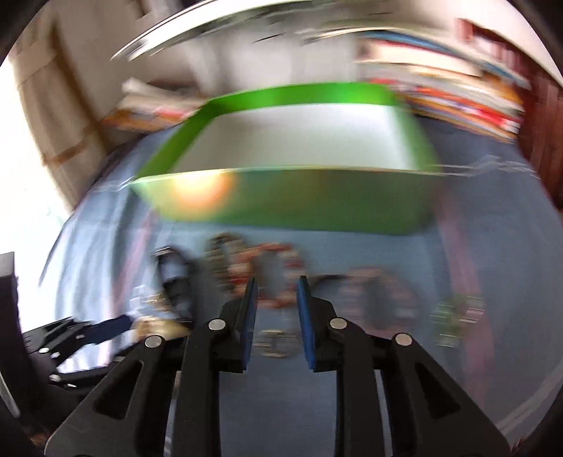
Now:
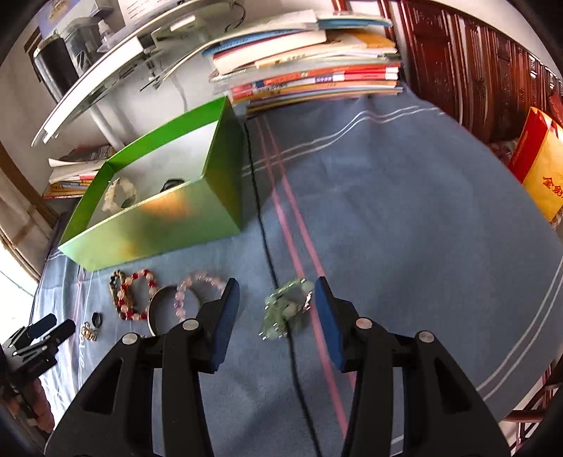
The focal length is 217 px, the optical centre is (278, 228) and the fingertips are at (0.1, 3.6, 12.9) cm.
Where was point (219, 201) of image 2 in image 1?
[421, 201]
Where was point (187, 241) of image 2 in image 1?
[337, 225]
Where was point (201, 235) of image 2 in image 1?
[364, 224]
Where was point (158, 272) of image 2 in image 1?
[299, 252]
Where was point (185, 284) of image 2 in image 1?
[361, 278]
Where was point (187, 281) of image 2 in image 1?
[363, 275]
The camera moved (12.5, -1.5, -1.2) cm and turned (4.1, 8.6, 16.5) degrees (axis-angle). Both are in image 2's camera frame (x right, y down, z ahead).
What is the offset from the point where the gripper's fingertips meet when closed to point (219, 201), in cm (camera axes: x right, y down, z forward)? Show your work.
In image 1: (421, 201)
Lens distortion: too large to triangulate
Estimated depth ≈ 16.7 cm
Right of the camera ≈ -4.7 cm
Down from the camera ≈ -2.1 cm
From the fingertips = (right, down, depth) - fingertips = (-4.7, -2.1, 16.7) - (0.1, 3.6, 12.9) = (-4.8, -5.7, 3.8) cm
Would the fingertips close on that exact spot? no
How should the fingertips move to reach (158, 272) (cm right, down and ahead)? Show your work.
In image 1: (299, 252)
Lens distortion: too large to triangulate
Estimated depth ≈ 20.4 cm
Right of the camera ≈ -12.9 cm
Down from the camera ≈ 4.7 cm
From the fingertips = (right, down, depth) - fingertips = (-12.9, 4.7, 20.4) - (0.1, 3.6, 12.9) = (-13.0, 1.1, 7.5) cm
Would the fingertips close on that exact spot? no
